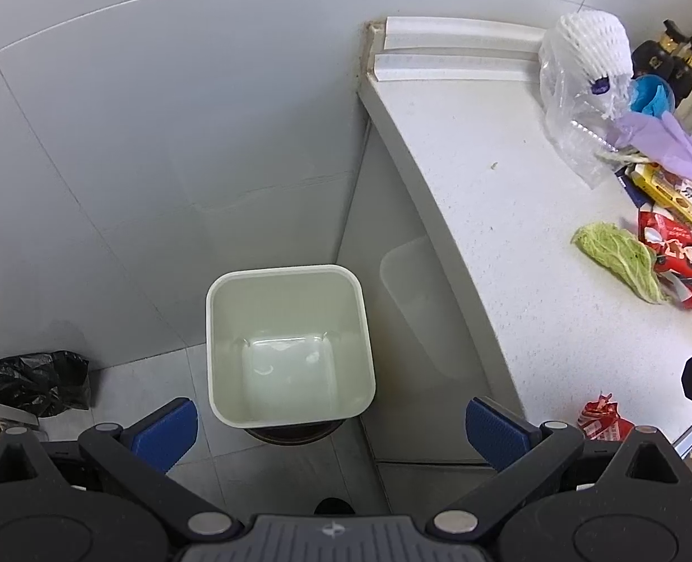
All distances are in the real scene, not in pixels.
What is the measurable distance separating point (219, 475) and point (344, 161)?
0.717 metres

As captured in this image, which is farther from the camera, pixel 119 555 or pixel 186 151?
pixel 186 151

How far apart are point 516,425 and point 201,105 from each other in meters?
0.367

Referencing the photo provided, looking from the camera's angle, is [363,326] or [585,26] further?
[363,326]

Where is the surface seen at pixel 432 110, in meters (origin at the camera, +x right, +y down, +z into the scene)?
(0.081, -0.159, 0.359)

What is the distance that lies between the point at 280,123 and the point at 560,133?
0.288m

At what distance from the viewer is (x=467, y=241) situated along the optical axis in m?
0.303

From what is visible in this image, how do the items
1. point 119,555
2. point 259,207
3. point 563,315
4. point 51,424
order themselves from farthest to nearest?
1. point 51,424
2. point 259,207
3. point 563,315
4. point 119,555

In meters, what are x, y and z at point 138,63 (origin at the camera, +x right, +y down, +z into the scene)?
(-0.169, -0.182, 0.278)

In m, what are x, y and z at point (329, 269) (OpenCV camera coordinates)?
(-0.022, -0.016, 0.577)

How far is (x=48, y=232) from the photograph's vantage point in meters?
0.403

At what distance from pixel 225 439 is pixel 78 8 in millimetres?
860

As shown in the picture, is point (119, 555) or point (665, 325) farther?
point (665, 325)

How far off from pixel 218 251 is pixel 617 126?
1.796ft

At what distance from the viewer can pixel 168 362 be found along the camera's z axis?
2.907 ft

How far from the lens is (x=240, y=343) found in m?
0.689

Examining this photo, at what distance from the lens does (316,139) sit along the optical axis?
0.447 meters

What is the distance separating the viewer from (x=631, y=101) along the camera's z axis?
1.280 feet

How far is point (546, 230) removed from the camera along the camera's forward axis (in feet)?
1.055

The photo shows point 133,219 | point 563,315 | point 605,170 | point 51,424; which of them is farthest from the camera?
point 51,424

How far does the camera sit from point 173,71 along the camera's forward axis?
30.0 centimetres

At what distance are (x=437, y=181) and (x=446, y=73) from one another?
5.96 inches

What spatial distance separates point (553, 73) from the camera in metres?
0.351
